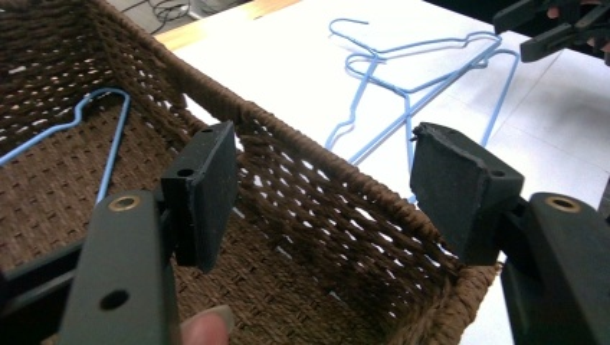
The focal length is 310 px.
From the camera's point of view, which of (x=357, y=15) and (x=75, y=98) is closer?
(x=75, y=98)

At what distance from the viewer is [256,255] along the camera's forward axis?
0.239 m

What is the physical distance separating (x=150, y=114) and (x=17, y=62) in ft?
0.366

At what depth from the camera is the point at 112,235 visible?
0.064 m

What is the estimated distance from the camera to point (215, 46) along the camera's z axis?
0.443m

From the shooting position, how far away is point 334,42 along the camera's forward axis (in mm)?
467

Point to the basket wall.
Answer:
(317,144)

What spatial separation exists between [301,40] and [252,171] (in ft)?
1.046

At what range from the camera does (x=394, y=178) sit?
0.302 metres

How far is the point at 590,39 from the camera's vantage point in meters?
0.296

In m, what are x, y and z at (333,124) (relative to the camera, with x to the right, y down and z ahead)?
(0.031, -0.054, 0.348)

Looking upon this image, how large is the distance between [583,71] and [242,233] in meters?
0.516

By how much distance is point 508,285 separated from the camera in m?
0.075

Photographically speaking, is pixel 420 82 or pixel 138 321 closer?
pixel 138 321

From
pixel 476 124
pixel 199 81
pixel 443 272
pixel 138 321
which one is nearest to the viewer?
pixel 138 321

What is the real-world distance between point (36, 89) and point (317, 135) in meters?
0.275

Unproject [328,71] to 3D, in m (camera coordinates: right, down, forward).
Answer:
(0.032, -0.135, 0.415)

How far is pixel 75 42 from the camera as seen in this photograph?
29.8 centimetres
